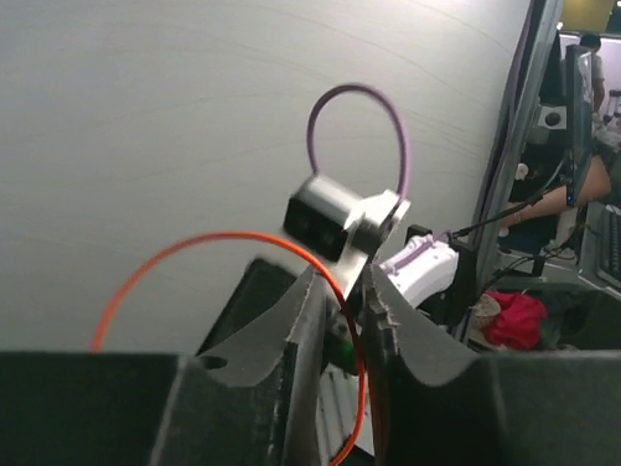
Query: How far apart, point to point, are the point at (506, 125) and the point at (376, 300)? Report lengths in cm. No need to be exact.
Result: Around 78 centimeters, point to point.
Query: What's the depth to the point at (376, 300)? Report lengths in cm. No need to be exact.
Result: Roughly 11 centimeters.
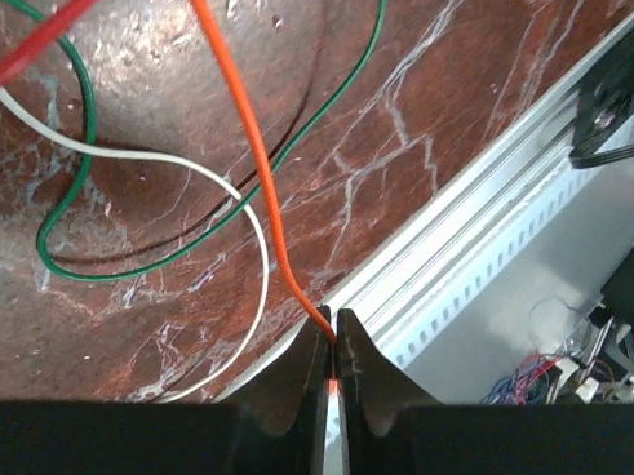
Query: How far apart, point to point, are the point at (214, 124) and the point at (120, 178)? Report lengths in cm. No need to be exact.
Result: Around 3 centimeters, point to point.
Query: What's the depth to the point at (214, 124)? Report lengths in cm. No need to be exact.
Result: Roughly 15 centimeters.
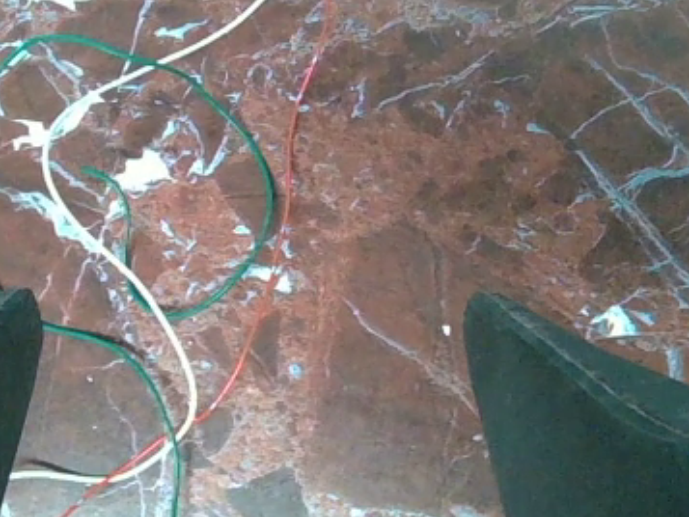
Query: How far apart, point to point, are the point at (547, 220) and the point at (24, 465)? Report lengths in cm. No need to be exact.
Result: Around 21 centimeters, point to point.
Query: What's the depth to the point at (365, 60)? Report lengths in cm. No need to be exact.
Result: Roughly 27 centimeters.
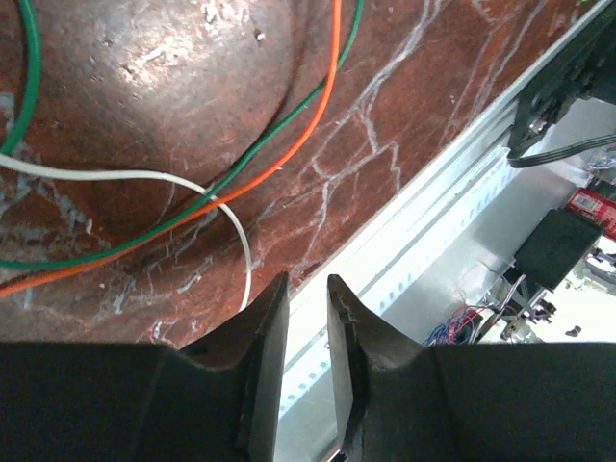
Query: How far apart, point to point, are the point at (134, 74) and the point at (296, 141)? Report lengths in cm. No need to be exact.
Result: Around 6 centimeters, point to point.
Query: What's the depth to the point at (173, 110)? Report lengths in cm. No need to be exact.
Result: Roughly 10 centimeters.
